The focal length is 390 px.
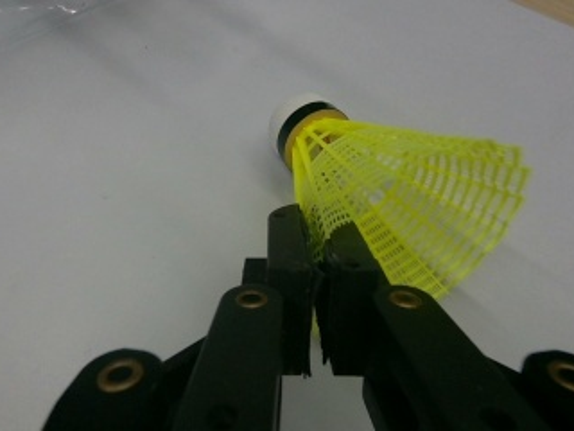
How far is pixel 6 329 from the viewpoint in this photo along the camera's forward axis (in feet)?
0.36

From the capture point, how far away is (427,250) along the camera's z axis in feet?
0.38

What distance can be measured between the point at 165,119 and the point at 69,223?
5.6cm

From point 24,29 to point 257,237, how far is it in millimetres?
158

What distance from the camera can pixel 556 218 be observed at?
0.482 ft

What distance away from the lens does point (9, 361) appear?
0.11m

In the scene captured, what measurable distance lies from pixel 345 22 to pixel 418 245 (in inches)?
5.50

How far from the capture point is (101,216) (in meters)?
0.13

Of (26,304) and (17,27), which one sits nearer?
(26,304)

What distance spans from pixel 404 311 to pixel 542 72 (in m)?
0.18

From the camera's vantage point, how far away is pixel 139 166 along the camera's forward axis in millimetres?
144

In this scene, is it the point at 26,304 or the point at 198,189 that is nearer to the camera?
the point at 26,304

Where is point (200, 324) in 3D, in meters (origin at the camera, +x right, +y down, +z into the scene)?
(-0.026, 0.032, 0.116)

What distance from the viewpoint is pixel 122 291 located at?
0.12 m

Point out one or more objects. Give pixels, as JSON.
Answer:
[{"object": "mesh skirt", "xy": [406, 196]}]

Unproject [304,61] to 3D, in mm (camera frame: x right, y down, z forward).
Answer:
(8, -72, 183)

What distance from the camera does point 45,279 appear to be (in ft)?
0.39

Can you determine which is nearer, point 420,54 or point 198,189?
point 198,189
